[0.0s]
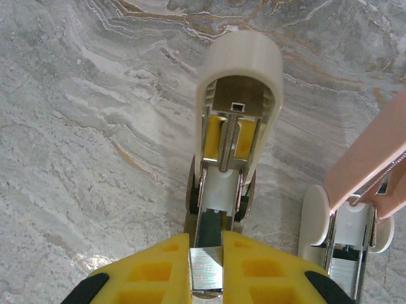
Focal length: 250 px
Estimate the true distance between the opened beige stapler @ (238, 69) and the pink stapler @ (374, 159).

4.9 cm

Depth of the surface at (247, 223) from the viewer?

12.2 cm

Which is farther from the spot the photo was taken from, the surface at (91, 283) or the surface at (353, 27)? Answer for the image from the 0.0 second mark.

the surface at (353, 27)

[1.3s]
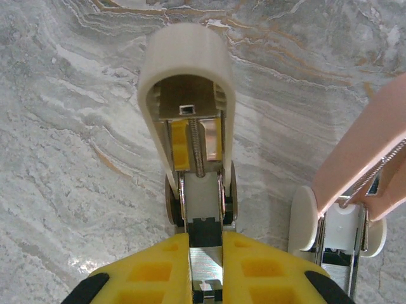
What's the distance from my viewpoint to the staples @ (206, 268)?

9.5 cm

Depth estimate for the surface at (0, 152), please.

12.3 cm

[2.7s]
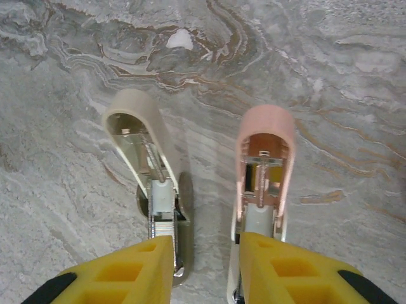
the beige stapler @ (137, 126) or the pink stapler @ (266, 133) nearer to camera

the pink stapler

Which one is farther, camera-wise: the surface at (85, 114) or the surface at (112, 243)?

the surface at (85, 114)

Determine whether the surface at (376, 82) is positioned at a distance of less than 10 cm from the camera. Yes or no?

no

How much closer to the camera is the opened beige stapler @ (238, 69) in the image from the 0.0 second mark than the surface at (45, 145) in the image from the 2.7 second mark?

13.4 cm

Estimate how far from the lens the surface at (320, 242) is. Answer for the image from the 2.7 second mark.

13.7 cm

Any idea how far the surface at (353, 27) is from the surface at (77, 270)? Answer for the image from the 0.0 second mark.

18.8 cm

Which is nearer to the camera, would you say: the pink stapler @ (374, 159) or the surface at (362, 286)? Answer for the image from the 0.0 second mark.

the pink stapler @ (374, 159)

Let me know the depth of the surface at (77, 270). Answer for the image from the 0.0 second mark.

12.5 cm

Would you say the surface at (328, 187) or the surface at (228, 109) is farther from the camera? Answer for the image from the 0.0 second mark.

the surface at (328, 187)

